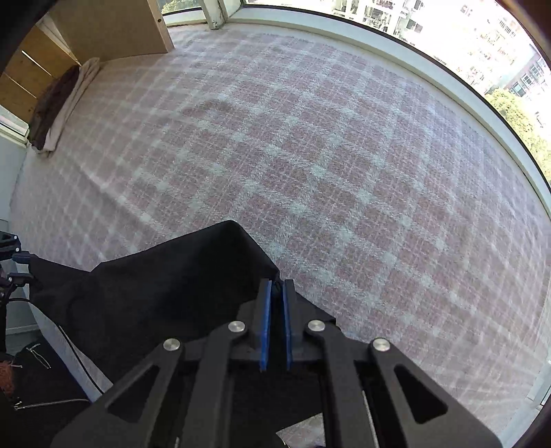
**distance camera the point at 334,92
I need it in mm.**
Around 213 millimeters.

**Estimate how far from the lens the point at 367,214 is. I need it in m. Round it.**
Roughly 0.19 meters.

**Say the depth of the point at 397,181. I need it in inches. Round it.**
Its depth is about 8 inches.

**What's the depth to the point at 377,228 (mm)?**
The point at 377,228 sits about 188 millimeters away.

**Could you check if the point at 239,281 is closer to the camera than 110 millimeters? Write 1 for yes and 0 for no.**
0

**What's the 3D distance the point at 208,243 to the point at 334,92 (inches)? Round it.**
That's roughly 9 inches.

